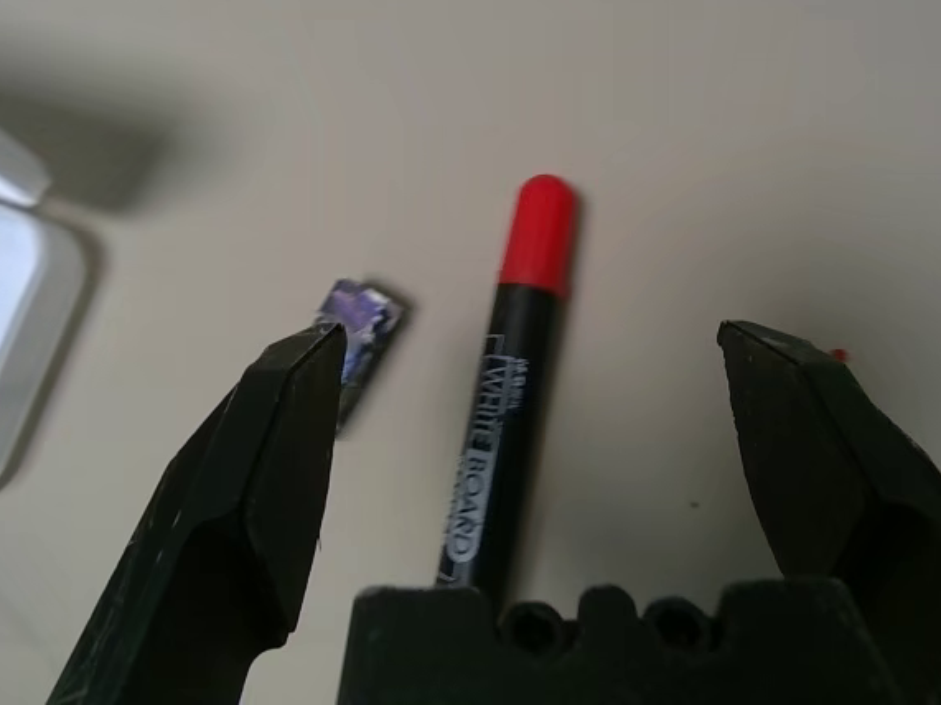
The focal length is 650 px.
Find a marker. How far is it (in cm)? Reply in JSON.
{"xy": [483, 522], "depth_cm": 15.3}
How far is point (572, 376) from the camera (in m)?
0.170
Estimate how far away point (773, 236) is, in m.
0.169
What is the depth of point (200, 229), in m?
0.194
